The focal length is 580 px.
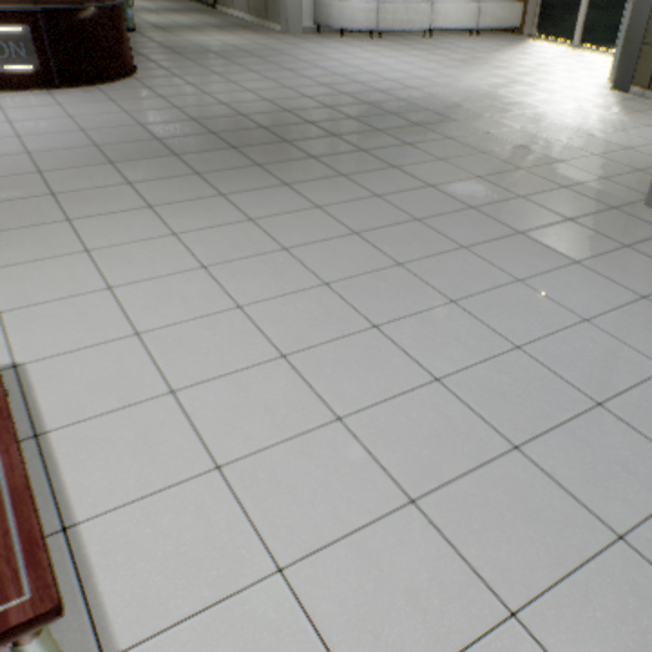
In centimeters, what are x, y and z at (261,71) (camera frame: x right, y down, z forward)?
(-79, -334, 818)

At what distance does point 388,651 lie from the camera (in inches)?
59.6

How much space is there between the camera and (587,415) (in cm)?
229

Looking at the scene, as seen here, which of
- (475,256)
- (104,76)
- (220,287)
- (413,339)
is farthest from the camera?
(104,76)

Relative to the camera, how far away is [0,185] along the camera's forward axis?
4.47 metres

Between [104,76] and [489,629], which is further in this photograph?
[104,76]

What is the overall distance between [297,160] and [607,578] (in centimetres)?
419

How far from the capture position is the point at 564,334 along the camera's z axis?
9.22ft

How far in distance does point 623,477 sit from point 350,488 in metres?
1.02

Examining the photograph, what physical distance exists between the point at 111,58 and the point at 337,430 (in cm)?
645

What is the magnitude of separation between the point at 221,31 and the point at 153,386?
10.1m

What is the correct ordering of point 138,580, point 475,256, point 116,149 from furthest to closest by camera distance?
point 116,149, point 475,256, point 138,580

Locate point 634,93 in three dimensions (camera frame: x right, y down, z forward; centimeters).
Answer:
(425, -318, 771)

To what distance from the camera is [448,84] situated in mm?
7926

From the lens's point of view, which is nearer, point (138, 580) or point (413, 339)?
point (138, 580)

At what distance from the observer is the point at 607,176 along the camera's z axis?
16.0ft

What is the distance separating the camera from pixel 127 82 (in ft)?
24.1

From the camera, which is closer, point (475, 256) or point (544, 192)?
point (475, 256)

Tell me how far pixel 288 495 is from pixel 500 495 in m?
0.74

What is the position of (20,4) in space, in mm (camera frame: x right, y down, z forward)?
(-2923, -3113, 6422)

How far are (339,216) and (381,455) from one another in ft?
7.51

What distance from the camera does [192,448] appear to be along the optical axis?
7.25 ft

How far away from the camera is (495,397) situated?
2405 mm
